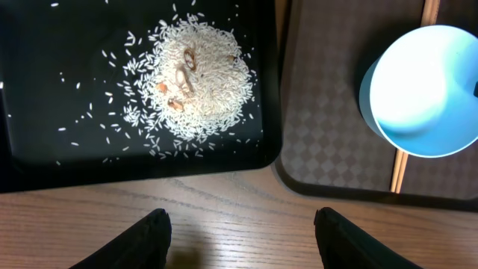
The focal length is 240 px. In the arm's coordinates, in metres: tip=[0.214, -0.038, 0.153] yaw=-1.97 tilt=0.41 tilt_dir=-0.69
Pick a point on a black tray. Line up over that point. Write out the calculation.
Black tray: at (45, 90)
Where the gripper would land: (220, 157)
Gap right in the image ≈ -0.173 m
Gap up in the image ≈ 0.067 m
Image right, in the arm's axes = (cos(yaw), sin(yaw)) = (cos(-1.97), sin(-1.97)) = (-0.389, -0.921)
Image up, in the arm's axes = (-sin(yaw), cos(yaw)) = (0.921, -0.389)
Move = gap right · image right + gap up · image up = -0.173 · (-0.389, -0.921) + 0.067 · (0.921, -0.389) = (0.129, 0.133) m
Goal = tip + move = (0.214, -0.038) + (0.129, 0.133) = (0.343, 0.095) m
Length of the move = √(0.129² + 0.133²) = 0.185 m
Lined up to begin with (within 0.02 m)? 0.185 ≥ 0.02, so no
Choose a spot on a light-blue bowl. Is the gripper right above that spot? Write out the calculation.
Light-blue bowl: at (426, 90)
Where the gripper would land: (220, 157)
Gap right in the image ≈ 0.227 m
Gap up in the image ≈ 0.076 m
Image right, in the arm's axes = (cos(yaw), sin(yaw)) = (cos(-1.97), sin(-1.97)) = (-0.389, -0.921)
Image up, in the arm's axes = (-sin(yaw), cos(yaw)) = (0.921, -0.389)
Move = gap right · image right + gap up · image up = 0.227 · (-0.389, -0.921) + 0.076 · (0.921, -0.389) = (-0.018, -0.239) m
Goal = tip + move = (0.214, -0.038) + (-0.018, -0.239) = (0.196, -0.277) m
Length of the move = √((-0.018)² + (-0.239)²) = 0.240 m
Lined up (within 0.02 m)? 0.240 ≥ 0.02, so no
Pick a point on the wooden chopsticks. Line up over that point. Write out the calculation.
Wooden chopsticks: at (399, 168)
Where the gripper would land: (220, 157)
Gap right in the image ≈ 0.210 m
Gap up in the image ≈ -0.014 m
Image right, in the arm's axes = (cos(yaw), sin(yaw)) = (cos(-1.97), sin(-1.97)) = (-0.389, -0.921)
Image up, in the arm's axes = (-sin(yaw), cos(yaw)) = (0.921, -0.389)
Move = gap right · image right + gap up · image up = 0.210 · (-0.389, -0.921) + (-0.014) · (0.921, -0.389) = (-0.095, -0.188) m
Goal = tip + move = (0.214, -0.038) + (-0.095, -0.188) = (0.119, -0.226) m
Length of the move = √((-0.095)² + (-0.188)²) = 0.211 m
Lined up to begin with (within 0.02 m)? 0.211 ≥ 0.02, so no
